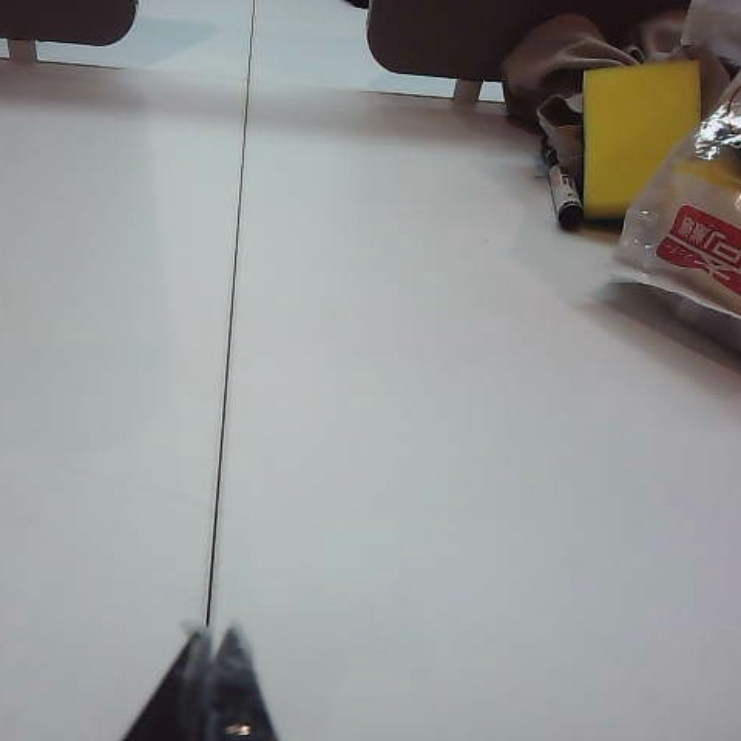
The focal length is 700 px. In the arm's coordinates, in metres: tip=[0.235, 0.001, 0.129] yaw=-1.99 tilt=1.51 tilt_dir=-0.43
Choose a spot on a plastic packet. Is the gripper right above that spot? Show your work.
Plastic packet: pixel (707, 232)
Spot straight below the gripper: below the image
Error right in the image ≈ 0.217 m
Error up in the image ≈ 0.270 m
Image right, in the arm's axes = (cos(yaw), sin(yaw)) = (cos(-1.99), sin(-1.99)) = (-0.407, -0.913)
Image up, in the arm's axes = (-sin(yaw), cos(yaw)) = (0.913, -0.407)
Move = error right × image right + error up × image up = 0.217 × (-0.407, -0.913) + 0.270 × (0.913, -0.407) = (0.158, -0.308) m
New position = tip + move = (0.235, 0.001) + (0.158, -0.308) = (0.393, -0.307) m
Length of the move = √(0.158² + (-0.308)²) = 0.346 m
Lined up (within 0.02 m)? 0.346 ≥ 0.02, so no
